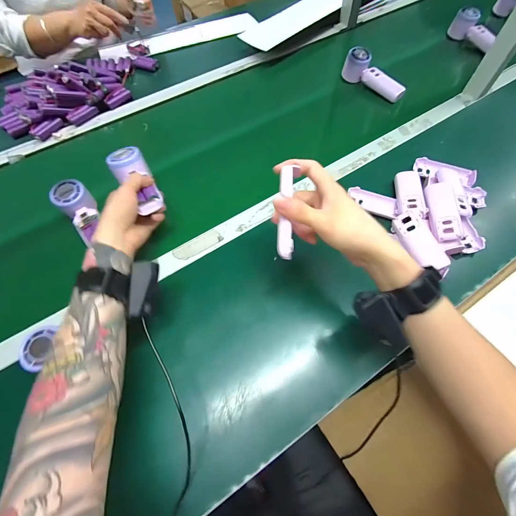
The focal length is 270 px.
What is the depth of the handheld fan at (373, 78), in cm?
67.7
